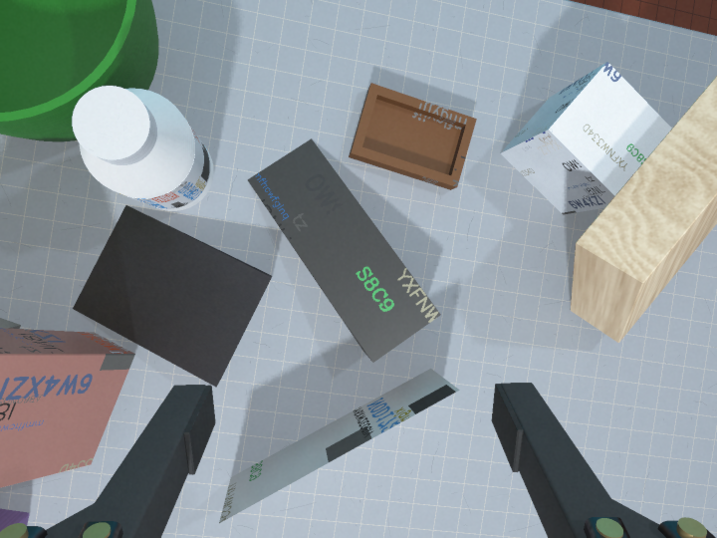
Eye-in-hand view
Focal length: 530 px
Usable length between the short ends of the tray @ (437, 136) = 6.0 centimetres
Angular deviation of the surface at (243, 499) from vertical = 0°
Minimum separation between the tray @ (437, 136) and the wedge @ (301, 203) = 1.3 centimetres
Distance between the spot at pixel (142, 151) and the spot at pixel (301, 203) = 12.2 centimetres
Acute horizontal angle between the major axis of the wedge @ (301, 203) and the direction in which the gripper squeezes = 56°
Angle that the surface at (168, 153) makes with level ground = 62°
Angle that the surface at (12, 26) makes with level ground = 0°
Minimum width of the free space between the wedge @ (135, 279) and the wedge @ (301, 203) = 2.1 centimetres
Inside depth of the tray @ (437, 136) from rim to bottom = 0.8 centimetres
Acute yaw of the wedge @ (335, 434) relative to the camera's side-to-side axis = 27°
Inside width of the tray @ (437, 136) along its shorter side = 3.4 centimetres
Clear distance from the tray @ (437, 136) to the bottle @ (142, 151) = 8.6 centimetres
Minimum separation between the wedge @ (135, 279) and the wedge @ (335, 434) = 6.0 centimetres
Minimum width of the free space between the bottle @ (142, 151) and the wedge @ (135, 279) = 0.6 centimetres
